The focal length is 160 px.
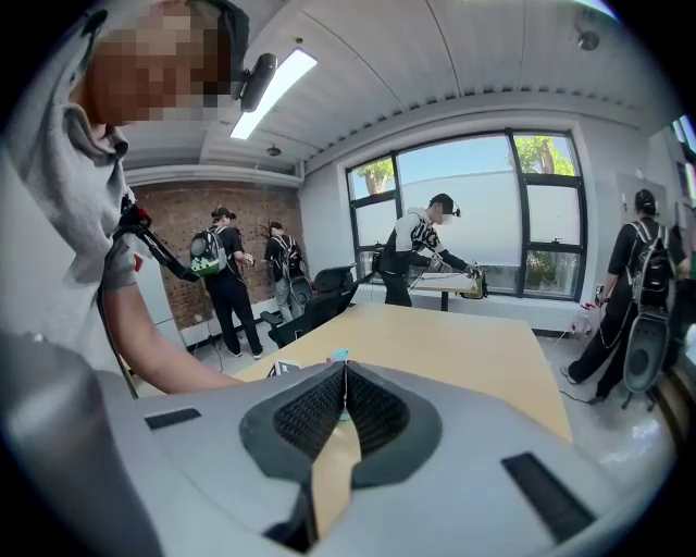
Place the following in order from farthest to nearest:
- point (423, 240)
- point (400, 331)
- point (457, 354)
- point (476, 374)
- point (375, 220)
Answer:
point (375, 220)
point (423, 240)
point (400, 331)
point (457, 354)
point (476, 374)

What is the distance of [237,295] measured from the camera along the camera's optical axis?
1.628 meters

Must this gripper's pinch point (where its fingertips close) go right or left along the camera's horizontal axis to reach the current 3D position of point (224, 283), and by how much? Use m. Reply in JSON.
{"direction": "left", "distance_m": 1.305}

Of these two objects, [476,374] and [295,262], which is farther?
[295,262]

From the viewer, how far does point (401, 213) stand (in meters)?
2.396

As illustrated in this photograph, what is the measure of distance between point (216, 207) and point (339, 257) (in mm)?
2300

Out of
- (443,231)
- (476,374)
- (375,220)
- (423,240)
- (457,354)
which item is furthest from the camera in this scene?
(375,220)

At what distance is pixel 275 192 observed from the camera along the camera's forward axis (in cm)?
288.4

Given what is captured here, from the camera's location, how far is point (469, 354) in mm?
506

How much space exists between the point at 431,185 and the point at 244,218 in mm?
3063

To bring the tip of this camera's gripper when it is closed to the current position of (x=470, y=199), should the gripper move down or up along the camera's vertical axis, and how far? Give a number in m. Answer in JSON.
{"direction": "up", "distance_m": 1.155}

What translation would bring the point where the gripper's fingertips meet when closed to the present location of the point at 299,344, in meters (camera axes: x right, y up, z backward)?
(-0.211, -0.245, -0.613)

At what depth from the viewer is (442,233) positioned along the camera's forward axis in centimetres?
218.5

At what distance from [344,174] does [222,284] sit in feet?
8.729

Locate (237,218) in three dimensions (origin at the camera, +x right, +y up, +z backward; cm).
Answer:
(-184.3, 104.8, -239.1)

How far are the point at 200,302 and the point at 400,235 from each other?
285.3 cm

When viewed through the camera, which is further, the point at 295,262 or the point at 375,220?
the point at 375,220

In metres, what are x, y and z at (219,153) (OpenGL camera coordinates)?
(-2.001, 1.981, -1.807)

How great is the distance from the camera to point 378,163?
241.5 cm

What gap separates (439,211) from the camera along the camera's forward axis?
1.200m

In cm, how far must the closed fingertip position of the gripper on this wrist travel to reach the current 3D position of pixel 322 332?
74.6

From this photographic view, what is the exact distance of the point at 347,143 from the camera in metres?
2.193

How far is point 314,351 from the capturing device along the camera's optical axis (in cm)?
66.2

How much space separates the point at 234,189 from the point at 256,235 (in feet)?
2.927

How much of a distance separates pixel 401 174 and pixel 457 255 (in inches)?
59.61

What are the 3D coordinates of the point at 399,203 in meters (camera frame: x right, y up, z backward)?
(0.827, 1.188, -2.369)

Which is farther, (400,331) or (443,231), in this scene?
(443,231)
